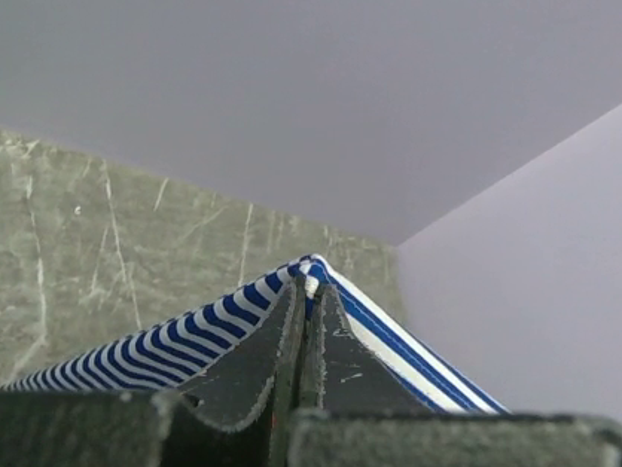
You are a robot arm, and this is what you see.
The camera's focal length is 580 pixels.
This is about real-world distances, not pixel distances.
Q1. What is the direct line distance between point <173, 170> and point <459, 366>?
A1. 57.1 centimeters

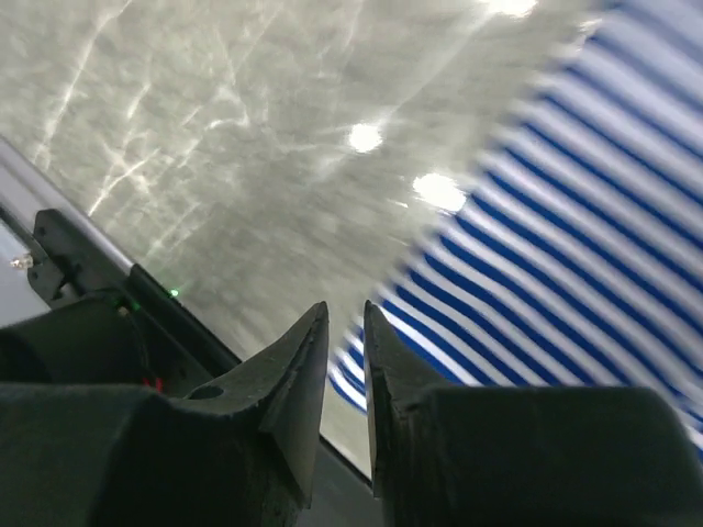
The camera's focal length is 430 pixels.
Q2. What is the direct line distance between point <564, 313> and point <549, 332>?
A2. 0.9 centimeters

